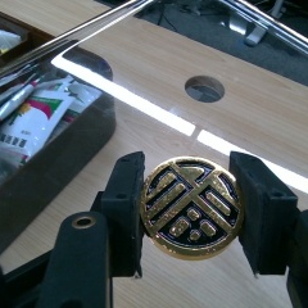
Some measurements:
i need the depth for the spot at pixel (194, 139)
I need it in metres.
Its depth is about 0.296 metres.
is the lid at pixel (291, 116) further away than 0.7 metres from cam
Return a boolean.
False
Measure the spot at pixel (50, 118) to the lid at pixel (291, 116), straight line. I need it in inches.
Somewhere around 10.4 inches.
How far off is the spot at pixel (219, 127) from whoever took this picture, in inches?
The depth is 12.1 inches.
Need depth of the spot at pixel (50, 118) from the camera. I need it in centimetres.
Approximately 23.6 centimetres.
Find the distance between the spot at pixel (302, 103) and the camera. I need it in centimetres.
33.7 centimetres from the camera.
